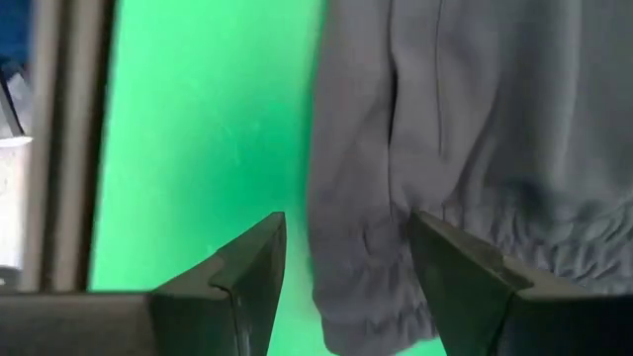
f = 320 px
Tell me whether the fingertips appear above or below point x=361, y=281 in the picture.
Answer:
Above.
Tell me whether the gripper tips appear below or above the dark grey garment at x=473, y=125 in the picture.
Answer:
Below.
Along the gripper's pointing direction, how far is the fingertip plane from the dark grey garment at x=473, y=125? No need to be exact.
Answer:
35 millimeters.
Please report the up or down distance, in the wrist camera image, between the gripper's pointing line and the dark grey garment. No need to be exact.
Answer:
Up by 30 millimeters.
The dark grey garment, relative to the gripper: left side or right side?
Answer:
Right.
